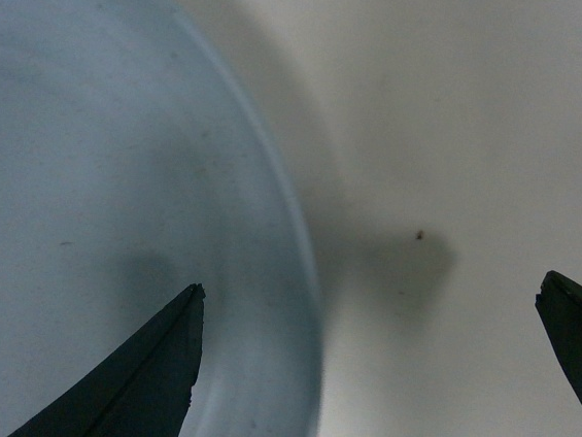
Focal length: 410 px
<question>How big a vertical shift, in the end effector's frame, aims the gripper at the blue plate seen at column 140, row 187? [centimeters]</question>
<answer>up 1.6 centimetres</answer>
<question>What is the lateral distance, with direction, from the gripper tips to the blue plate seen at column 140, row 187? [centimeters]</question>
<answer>left 5.7 centimetres</answer>
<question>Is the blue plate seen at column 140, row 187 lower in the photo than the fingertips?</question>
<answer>no</answer>
